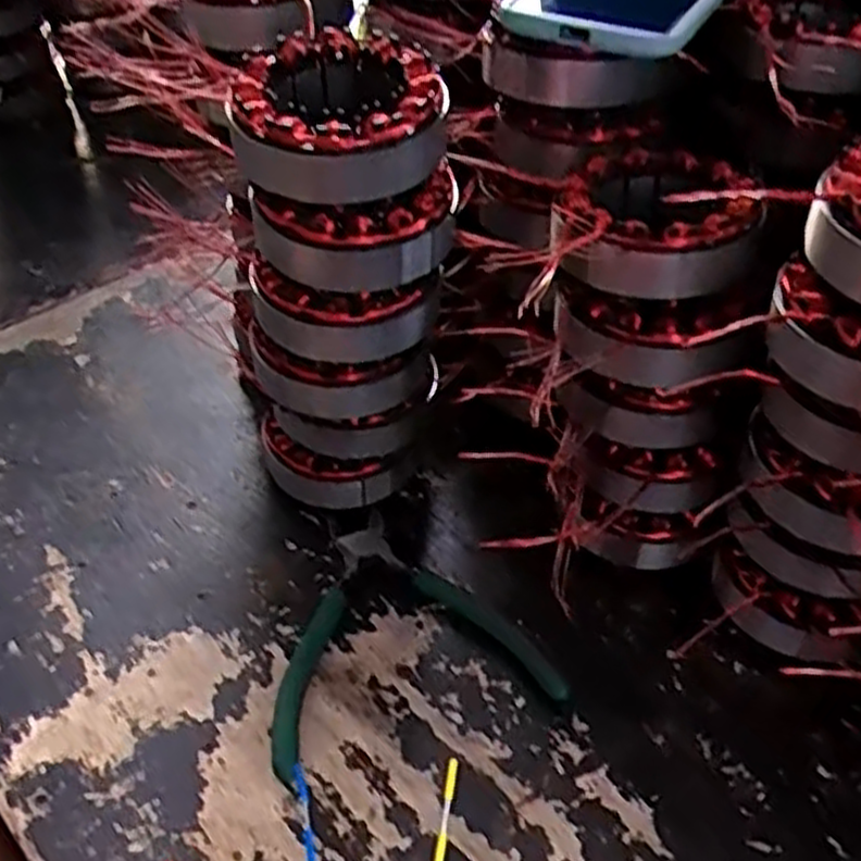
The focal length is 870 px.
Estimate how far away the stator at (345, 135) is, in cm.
36.4
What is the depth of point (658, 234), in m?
0.360
